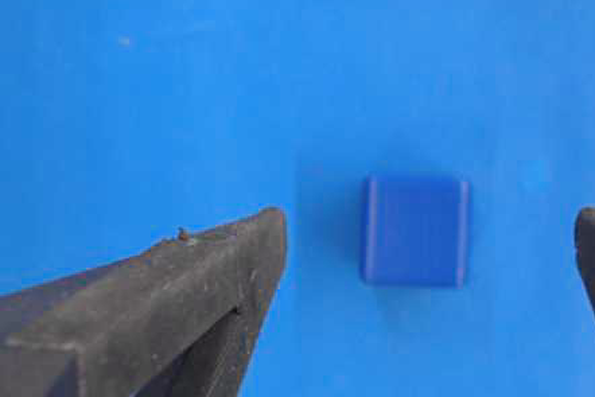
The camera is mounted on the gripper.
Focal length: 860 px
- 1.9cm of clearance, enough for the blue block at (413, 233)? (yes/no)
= no
